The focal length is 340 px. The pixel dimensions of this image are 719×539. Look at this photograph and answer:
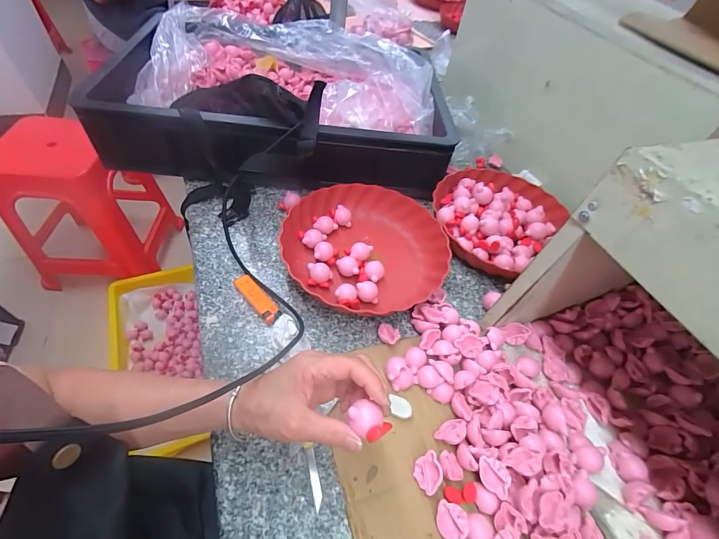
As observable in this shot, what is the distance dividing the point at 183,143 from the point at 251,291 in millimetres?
284

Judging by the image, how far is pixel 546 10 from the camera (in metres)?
0.607

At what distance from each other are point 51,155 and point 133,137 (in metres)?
0.740

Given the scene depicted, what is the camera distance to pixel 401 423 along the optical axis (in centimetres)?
38.4

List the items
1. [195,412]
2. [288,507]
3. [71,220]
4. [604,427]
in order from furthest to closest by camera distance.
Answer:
[71,220] → [604,427] → [288,507] → [195,412]

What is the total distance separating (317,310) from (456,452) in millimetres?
240

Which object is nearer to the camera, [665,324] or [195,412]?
[195,412]

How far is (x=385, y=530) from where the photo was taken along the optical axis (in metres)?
0.324

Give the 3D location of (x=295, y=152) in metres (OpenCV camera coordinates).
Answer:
(-0.097, -0.178, 0.518)

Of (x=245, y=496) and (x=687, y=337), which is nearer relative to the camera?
(x=245, y=496)

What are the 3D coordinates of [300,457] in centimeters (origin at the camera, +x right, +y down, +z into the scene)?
(-6.2, 19.8, 35.8)

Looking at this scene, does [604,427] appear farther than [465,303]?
No

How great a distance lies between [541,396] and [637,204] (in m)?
0.237

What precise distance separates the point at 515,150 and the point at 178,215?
1397 mm

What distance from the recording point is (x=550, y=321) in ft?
1.549

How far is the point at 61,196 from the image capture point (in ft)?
3.247

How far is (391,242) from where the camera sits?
570 mm

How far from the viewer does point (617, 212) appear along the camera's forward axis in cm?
27.7

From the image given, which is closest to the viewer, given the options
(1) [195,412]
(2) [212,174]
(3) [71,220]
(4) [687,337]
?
(1) [195,412]

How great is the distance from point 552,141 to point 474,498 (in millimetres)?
628

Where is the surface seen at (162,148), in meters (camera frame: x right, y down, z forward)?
(-0.322, -0.198, 0.556)

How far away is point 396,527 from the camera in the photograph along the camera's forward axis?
0.328 m

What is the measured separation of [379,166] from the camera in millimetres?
592
